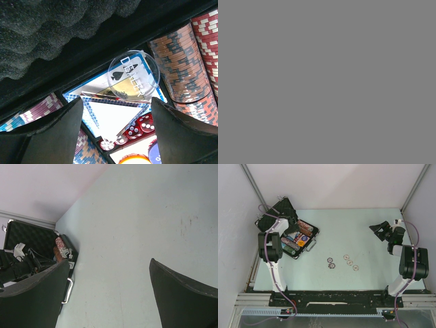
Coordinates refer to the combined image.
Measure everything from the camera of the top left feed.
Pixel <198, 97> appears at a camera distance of 5 inches.
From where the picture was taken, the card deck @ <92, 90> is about 6 inches away.
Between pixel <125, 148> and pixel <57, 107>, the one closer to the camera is pixel <57, 107>.
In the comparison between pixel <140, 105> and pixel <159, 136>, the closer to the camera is pixel <159, 136>.
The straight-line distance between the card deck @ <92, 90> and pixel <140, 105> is 2 inches.
